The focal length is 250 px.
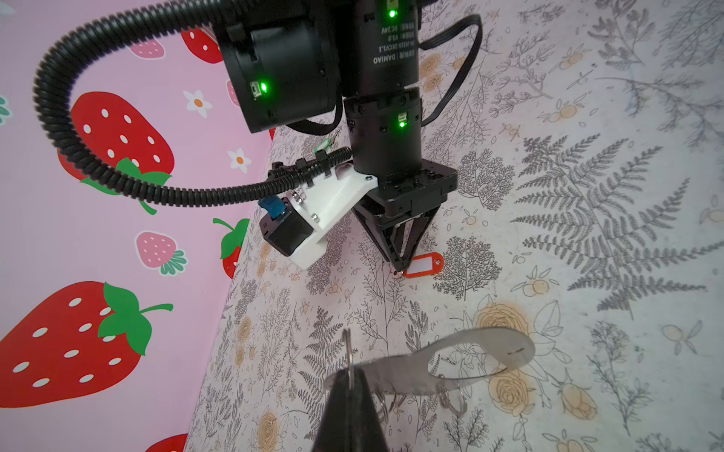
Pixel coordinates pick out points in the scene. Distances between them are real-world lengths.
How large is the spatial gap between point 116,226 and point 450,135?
587mm

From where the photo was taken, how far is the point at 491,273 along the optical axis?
0.23 metres

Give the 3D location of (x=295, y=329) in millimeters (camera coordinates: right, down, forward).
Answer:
(-82, 127, 371)

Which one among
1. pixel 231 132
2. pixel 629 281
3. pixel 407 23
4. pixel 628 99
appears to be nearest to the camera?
pixel 407 23

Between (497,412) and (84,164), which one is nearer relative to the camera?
(84,164)

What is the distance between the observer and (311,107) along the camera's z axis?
6.03 inches

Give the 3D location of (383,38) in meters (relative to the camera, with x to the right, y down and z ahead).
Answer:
(0.019, -0.108, 0.147)

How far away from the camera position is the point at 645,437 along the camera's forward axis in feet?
0.47

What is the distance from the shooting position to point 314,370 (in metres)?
0.32

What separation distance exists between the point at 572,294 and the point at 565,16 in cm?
27.8

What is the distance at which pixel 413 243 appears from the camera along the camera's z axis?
0.810 feet

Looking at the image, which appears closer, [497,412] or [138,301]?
[497,412]

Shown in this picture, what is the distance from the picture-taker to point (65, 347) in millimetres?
398

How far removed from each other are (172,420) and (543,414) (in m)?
0.60

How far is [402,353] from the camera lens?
0.25 metres

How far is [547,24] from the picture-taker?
277 millimetres

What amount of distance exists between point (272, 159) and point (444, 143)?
0.49 metres
